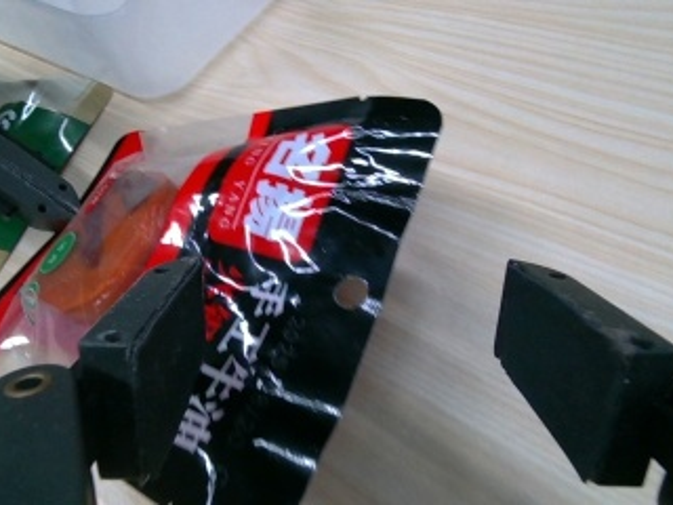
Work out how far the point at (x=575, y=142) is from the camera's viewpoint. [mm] 186 millimeters
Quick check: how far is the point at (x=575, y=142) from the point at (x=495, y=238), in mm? 57 millimeters
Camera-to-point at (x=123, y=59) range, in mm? 195 millimeters
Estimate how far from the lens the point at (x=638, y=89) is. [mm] 196 millimeters
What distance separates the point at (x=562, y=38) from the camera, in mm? 216 millimeters
